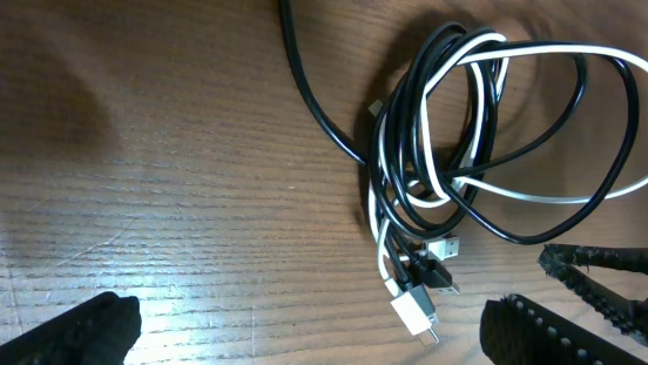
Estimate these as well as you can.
[INFO] measured depth of the spot at pixel (x=403, y=254): 8.1 inches
[INFO] depth at the spot at pixel (x=399, y=87): 6.6 inches
[INFO] the spot at pixel (x=22, y=224) distance from lens: 4.7 inches
[INFO] depth reading for the spot at pixel (x=380, y=245): 7.2 inches
[INFO] the spot at pixel (x=382, y=245) camera distance: 7.2 inches
[INFO] true distance the spot at pixel (x=399, y=87) to the spot at pixel (x=267, y=168): 2.7 inches
